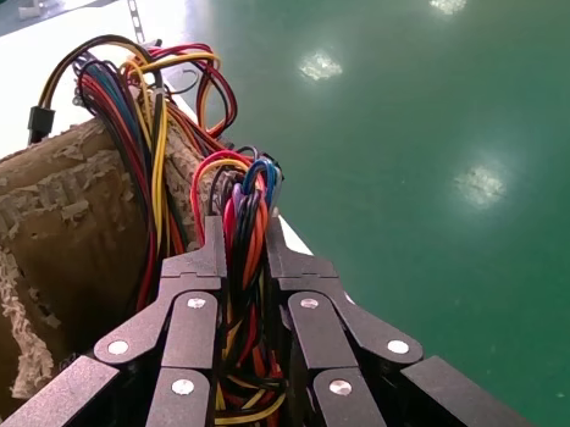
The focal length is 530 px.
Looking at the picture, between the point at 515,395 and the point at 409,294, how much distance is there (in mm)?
284

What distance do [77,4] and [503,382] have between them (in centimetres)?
137.0

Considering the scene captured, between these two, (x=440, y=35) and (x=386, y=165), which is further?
(x=440, y=35)

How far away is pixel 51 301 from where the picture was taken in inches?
10.41

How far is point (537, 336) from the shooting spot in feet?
3.901

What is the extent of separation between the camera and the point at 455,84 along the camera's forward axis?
1.748 metres

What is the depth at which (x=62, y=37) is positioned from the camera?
0.794m

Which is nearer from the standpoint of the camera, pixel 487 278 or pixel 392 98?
pixel 487 278

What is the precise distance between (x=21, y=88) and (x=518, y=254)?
1.131 metres

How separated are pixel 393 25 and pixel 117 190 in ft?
6.258

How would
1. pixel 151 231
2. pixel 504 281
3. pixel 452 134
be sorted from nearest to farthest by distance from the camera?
pixel 151 231, pixel 504 281, pixel 452 134

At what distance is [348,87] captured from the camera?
5.744 feet

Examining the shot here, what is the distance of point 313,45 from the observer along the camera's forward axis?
1909 millimetres

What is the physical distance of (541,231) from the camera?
54.16 inches

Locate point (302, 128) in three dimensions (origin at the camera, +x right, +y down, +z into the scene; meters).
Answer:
(0.043, -0.253, 1.622)

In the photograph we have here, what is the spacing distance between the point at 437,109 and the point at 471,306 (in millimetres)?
679

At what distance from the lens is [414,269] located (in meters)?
1.295

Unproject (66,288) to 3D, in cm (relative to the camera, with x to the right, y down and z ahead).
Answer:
(-11.5, 4.0, 26.7)

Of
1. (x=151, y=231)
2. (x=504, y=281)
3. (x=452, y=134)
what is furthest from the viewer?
(x=452, y=134)

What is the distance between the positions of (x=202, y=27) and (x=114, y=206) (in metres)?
1.895

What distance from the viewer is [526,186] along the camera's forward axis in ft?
4.826

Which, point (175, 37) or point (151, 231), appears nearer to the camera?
point (151, 231)

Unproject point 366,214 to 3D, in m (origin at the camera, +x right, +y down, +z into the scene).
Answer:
(0.200, 0.002, 1.401)
